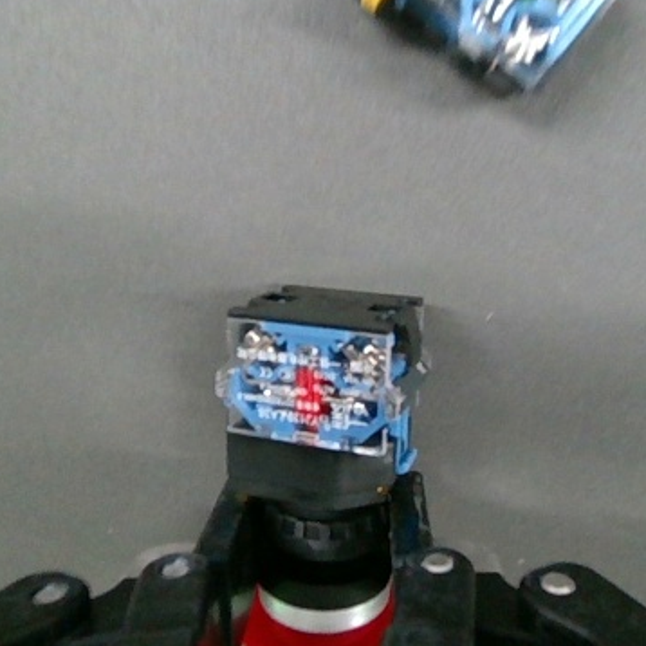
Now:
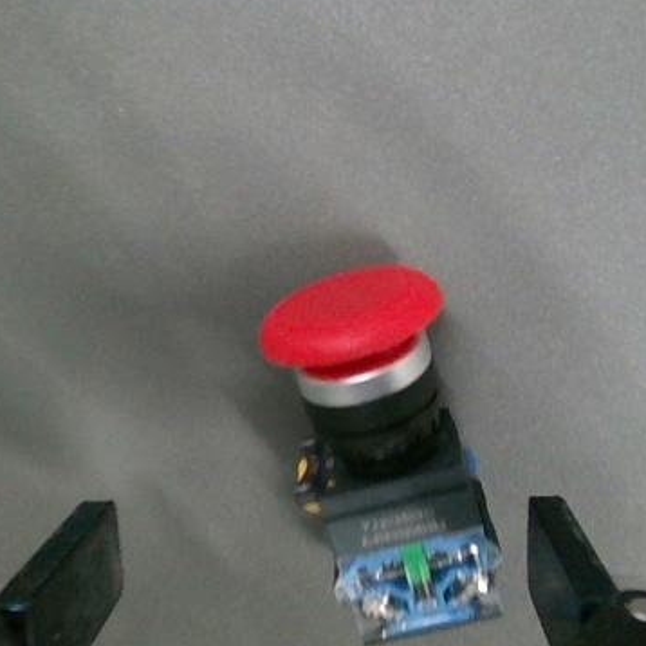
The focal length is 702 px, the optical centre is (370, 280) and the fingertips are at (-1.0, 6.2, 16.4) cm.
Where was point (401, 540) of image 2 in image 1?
out of view
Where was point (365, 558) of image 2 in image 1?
out of view
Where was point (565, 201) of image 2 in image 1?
out of view
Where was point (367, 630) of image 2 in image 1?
[526, 74]
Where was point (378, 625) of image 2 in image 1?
[534, 59]
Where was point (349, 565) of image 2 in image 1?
[459, 6]
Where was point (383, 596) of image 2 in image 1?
[520, 23]
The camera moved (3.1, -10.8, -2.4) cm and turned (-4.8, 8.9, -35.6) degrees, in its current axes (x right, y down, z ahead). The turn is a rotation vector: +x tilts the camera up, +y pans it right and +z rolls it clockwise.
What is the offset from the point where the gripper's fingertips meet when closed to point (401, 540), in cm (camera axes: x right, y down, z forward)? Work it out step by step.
Same point in image 1: out of view, so can't triangulate
Depth: about 14.8 cm
Right of the camera = (x - centre x) * depth / focal length = (401 - 370) * 14.8 / 702 = 0.7 cm
Down from the camera = (y - centre y) * depth / focal length = (540 - 280) * 14.8 / 702 = 5.5 cm
From the fingertips = (right, down, depth) - fingertips = (0.7, 5.5, 14.8) - (-1.0, 6.2, 16.4) = (1.7, -0.7, -1.6) cm
Between the fingers? yes
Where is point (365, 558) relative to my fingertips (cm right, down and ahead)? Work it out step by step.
Same point in image 1: out of view, so can't triangulate
Depth: about 15.0 cm
Right of the camera = (x - centre x) * depth / focal length = (365 - 370) * 15.0 / 702 = -0.1 cm
Down from the camera = (y - centre y) * depth / focal length = (558 - 280) * 15.0 / 702 = 5.9 cm
From the fingertips = (right, down, depth) - fingertips = (-0.1, 5.9, 15.0) - (-1.0, 6.2, 16.4) = (0.9, -0.3, -1.4) cm
Between the fingers? yes
